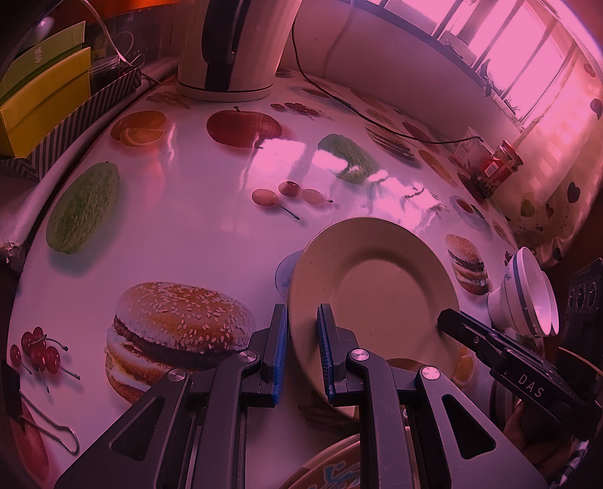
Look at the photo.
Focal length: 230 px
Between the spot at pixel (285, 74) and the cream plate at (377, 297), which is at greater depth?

The spot at pixel (285, 74) is farther.

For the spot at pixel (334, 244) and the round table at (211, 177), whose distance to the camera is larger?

I'd go with the round table at (211, 177).

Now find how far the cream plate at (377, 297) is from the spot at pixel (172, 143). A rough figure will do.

They're about 22 centimeters apart.

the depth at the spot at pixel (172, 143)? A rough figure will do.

17 centimeters, roughly.

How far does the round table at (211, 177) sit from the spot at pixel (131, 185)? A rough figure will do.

Around 7 centimeters, point to point.

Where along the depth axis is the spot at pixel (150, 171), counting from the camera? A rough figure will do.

Close to 15 centimeters.

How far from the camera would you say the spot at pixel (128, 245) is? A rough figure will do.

Maybe 12 centimeters.

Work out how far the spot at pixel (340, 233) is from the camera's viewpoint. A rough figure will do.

Depth: 15 centimeters.

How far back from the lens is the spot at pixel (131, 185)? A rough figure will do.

14 centimeters from the camera.

